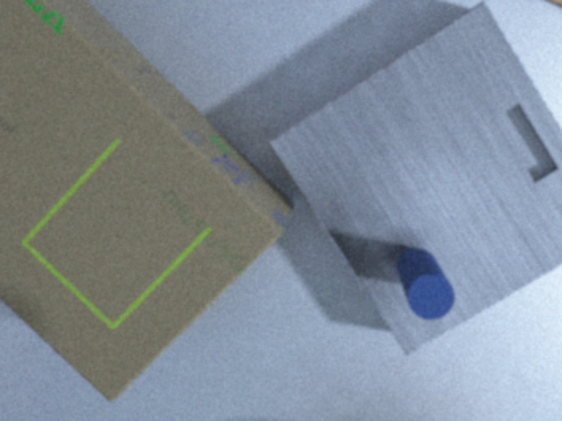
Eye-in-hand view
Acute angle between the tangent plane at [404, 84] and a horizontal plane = 0 deg
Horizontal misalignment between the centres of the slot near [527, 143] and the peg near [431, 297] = 4.4cm
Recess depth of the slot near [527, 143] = 0.4cm
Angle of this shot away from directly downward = 10 deg
